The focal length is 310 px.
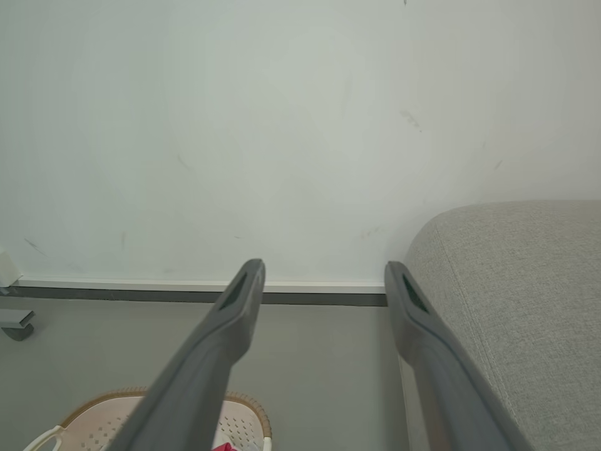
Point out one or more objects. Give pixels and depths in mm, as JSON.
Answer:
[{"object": "basket", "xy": [110, 416], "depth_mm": 442}]

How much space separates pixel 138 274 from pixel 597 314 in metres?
0.883

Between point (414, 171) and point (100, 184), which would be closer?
point (414, 171)

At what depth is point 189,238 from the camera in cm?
71.6

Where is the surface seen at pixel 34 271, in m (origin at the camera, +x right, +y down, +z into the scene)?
(-0.729, 0.126, 0.857)

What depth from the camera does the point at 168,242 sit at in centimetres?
73.2

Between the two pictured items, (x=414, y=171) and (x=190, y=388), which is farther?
(x=414, y=171)

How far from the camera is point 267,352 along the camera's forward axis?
0.649 meters

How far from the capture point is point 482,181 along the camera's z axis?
1.771 feet

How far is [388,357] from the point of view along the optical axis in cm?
59.9

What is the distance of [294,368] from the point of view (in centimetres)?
60.7

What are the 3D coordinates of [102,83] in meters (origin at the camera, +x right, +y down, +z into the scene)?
(-0.348, -0.249, 0.571)

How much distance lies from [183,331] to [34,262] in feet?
1.534

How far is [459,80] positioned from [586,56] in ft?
0.623

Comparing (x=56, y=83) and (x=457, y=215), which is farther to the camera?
(x=56, y=83)

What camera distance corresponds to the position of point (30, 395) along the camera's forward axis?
2.034 feet

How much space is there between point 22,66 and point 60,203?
0.282 m

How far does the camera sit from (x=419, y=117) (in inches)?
20.00
